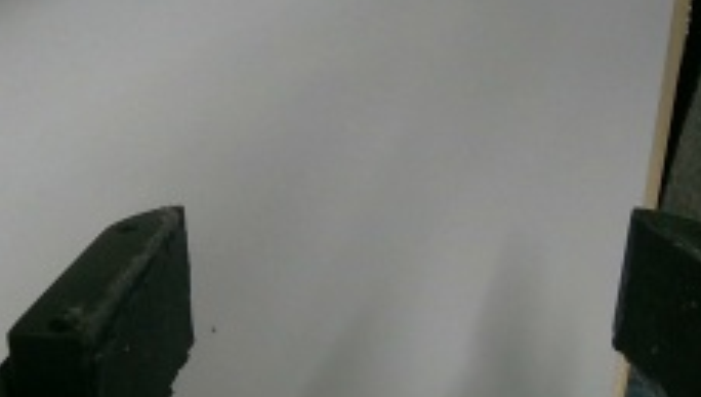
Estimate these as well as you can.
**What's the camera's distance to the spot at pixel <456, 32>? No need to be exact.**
The spot at pixel <456, 32> sits about 21 centimetres away.

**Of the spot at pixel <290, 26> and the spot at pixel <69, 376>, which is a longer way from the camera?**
The more distant is the spot at pixel <290, 26>.

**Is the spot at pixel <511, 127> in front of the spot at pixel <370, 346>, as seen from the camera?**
Nope.

